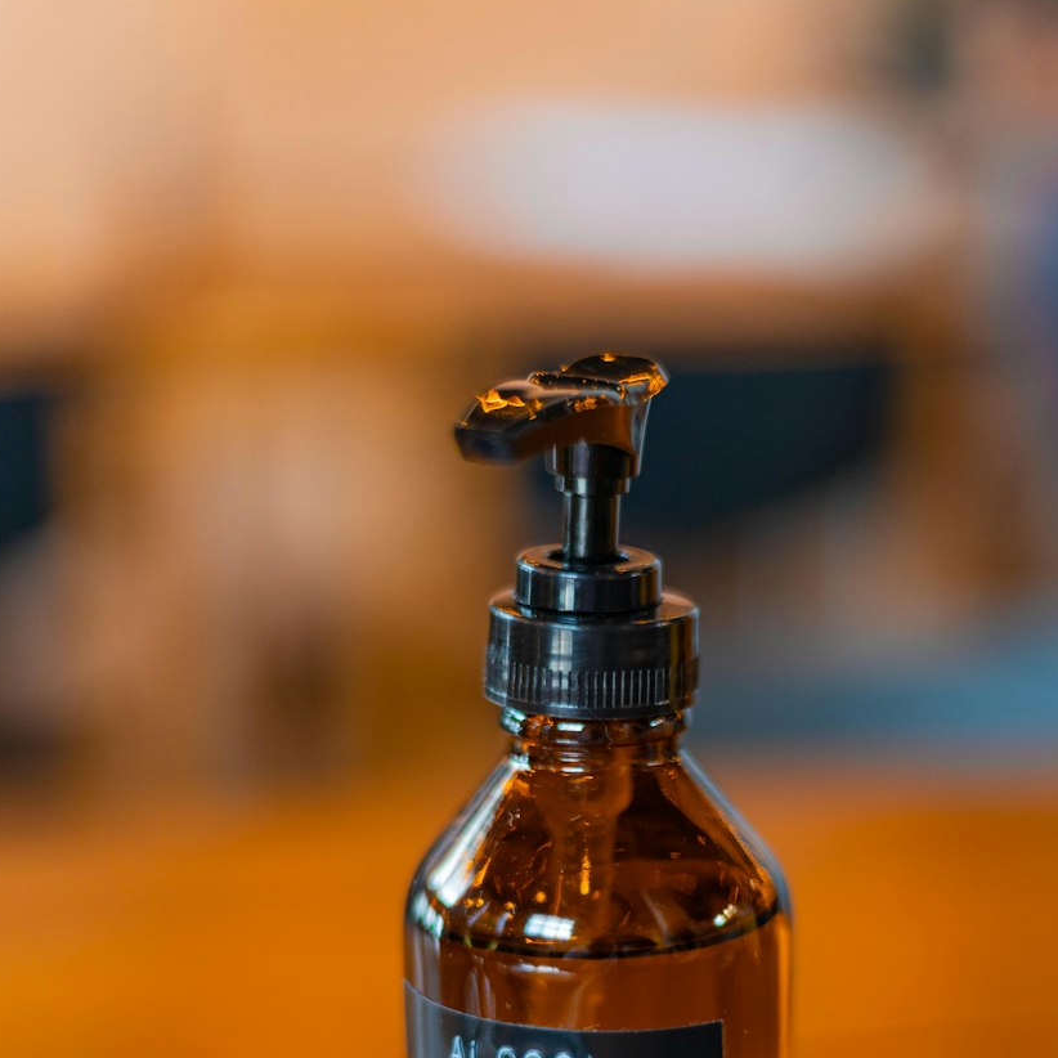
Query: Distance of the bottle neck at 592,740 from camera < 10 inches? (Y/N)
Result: N
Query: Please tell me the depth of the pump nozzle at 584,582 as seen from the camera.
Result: 52.9 centimetres
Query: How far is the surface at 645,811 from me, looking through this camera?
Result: 55.2 centimetres
